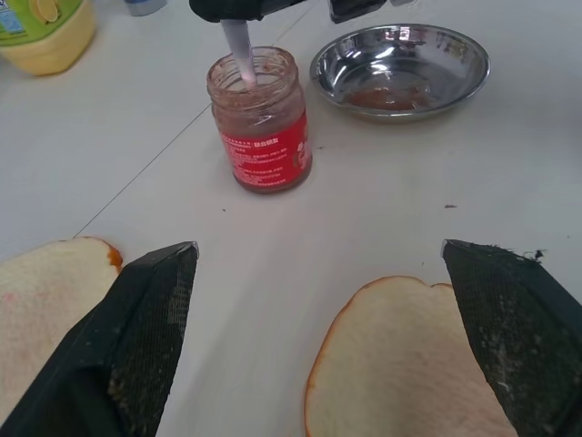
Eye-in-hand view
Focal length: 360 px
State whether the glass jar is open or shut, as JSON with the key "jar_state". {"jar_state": "open"}
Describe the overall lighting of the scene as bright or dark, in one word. Bright
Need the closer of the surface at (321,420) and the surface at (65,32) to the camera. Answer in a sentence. Of the two, the surface at (321,420) and the surface at (65,32), the one nearest the camera is the surface at (321,420).
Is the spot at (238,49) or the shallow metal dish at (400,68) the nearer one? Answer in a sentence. Out of the spot at (238,49) and the shallow metal dish at (400,68), closest to the camera is the spot at (238,49).
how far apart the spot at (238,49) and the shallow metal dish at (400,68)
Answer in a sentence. The spot at (238,49) and the shallow metal dish at (400,68) are 17.6cm apart.
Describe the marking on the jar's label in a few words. White text on red
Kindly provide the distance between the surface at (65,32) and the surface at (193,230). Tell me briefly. Straight-line distance, the surface at (65,32) to the surface at (193,230): 33.7cm.
